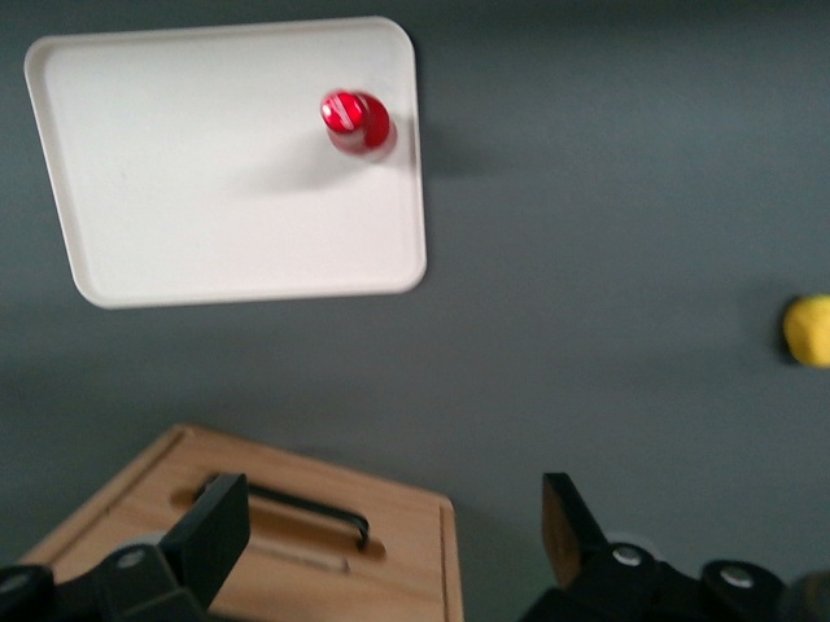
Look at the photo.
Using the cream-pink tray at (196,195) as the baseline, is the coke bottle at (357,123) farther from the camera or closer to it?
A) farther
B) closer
B) closer
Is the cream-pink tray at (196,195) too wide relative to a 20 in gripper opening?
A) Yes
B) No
B) No
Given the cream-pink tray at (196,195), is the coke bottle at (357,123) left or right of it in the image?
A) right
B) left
A) right
